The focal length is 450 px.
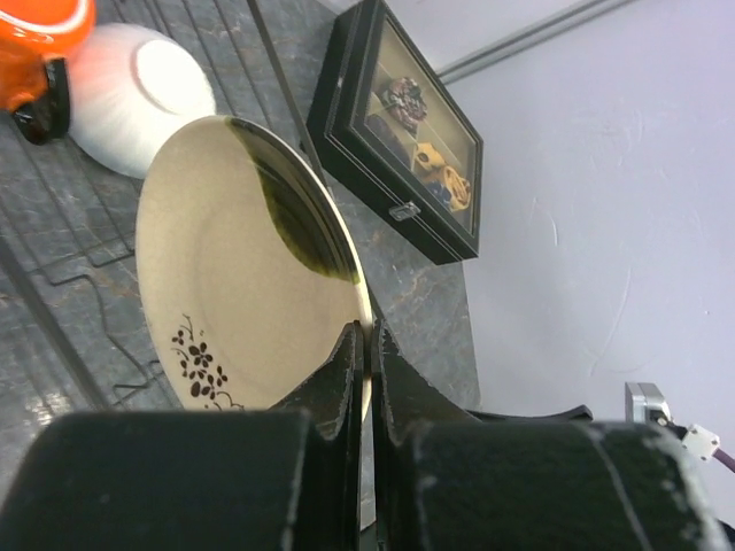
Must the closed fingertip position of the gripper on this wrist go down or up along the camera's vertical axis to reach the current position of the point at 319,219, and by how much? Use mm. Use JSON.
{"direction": "up", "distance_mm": 38}

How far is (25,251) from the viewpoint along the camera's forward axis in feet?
1.03

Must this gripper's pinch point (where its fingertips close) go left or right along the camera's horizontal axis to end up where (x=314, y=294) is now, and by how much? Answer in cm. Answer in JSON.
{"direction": "left", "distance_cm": 2.1}

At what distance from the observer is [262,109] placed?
511 mm

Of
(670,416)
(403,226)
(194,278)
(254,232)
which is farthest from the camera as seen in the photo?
(403,226)

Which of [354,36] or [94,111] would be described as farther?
[354,36]

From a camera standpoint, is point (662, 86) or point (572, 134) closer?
point (662, 86)

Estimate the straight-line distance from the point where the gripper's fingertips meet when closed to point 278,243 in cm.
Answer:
5.6

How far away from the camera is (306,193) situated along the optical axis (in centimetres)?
15.5

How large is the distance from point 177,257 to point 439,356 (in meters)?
0.59

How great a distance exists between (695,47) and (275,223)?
80.5 cm

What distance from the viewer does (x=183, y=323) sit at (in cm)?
21.2

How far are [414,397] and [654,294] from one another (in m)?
0.78

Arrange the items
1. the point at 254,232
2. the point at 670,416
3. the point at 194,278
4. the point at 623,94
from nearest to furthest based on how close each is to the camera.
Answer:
the point at 254,232 → the point at 194,278 → the point at 670,416 → the point at 623,94

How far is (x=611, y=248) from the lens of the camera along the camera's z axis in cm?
75.6

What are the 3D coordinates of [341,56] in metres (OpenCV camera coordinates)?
(-0.042, -0.287, 0.584)

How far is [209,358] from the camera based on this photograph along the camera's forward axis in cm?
20.9

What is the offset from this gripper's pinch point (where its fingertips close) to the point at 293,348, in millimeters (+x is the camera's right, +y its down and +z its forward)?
(-31, 10, 34)

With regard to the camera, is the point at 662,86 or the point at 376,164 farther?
the point at 662,86

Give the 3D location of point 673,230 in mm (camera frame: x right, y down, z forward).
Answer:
(473, -74, 704)

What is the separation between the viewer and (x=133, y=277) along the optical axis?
14.58 inches

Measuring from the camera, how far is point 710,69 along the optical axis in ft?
2.21

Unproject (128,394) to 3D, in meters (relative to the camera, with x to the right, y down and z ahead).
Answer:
(-0.195, 0.093, 0.353)

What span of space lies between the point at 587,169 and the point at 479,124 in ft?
0.75

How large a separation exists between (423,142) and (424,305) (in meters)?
0.25

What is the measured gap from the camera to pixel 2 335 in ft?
0.97

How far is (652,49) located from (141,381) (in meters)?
0.85
